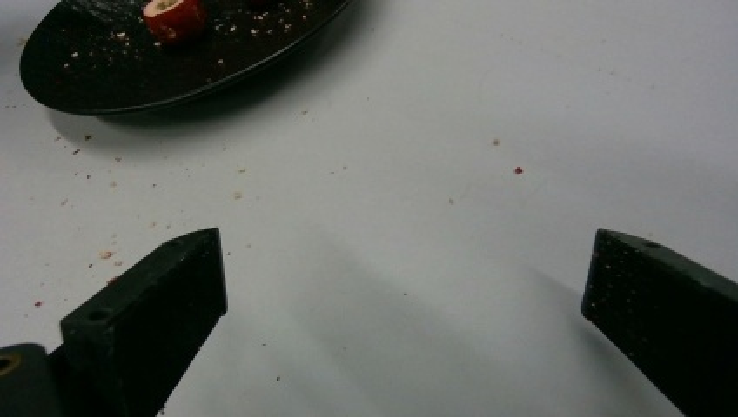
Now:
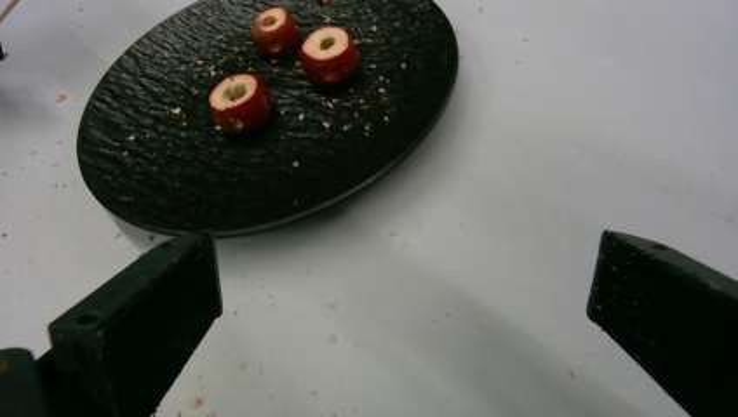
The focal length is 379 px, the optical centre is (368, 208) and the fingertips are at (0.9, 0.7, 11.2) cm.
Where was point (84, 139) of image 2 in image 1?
[28, 56]
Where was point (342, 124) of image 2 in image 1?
[267, 29]
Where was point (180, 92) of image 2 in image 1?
[126, 22]
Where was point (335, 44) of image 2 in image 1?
out of view
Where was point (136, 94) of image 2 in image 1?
[84, 23]
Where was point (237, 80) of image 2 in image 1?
out of view
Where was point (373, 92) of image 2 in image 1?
[299, 2]
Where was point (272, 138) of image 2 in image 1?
[205, 48]
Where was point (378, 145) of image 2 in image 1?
[294, 34]
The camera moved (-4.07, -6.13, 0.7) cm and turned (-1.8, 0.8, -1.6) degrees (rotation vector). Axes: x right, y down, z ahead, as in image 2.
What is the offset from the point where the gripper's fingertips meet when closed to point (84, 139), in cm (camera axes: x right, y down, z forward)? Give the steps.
In image 1: (28, 56)
Lens distortion: small
With the camera's turn undone = (28, 56) rotated by (1.8, -0.8, 1.6) degrees = (18, 30)
Disparity in y = 30 - 139 = -109 px
Pixels from centre = 30 - 208 = -178 px
Depth = (focal length * move down - pixels from centre * move ahead) / disparity = (379 * (-6.13) - (-178) * 0.7) / (-109) = (-2323.27 - (-124.6)) / (-109) = -2198.67 / (-109) = 20.2 cm
Right of the camera ≈ -15.3 cm
Down from the camera ≈ -3.7 cm
Offset = (right, down, depth) - fingertips = (-15.3, -3.7, 20.2) - (0.9, 0.7, 11.2) = (-16.2, -4.4, 9.0) cm
Would closing now pinch that exact spot? no
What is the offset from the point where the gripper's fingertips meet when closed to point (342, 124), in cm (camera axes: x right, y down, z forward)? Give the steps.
In image 1: (267, 29)
Lens distortion: small
With the camera's turn undone = (267, 29) rotated by (1.8, -0.8, 1.6) degrees = (265, 11)
Disparity in y = 11 - 124 = -113 px
Pixels from centre = 11 - 208 = -197 px
Depth = (focal length * move down - pixels from centre * move ahead) / disparity = (379 * (-6.13) - (-197) * 0.7) / (-113) = (-2323.27 - (-137.9)) / (-113) = -2185.37 / (-113) = 19.3 cm
Right of the camera = (x - centre x) * depth / focal length = (342 - 368) * 19.3 / 379 = -1.3 cm
Down from the camera = (y - centre y) * depth / focal length = (124 - 208) * 19.3 / 379 = -4.3 cm
Offset = (right, down, depth) - fingertips = (-1.3, -4.3, 19.3) - (0.9, 0.7, 11.2) = (-2.2, -5.0, 8.1) cm
Would closing now pinch that exact spot? no
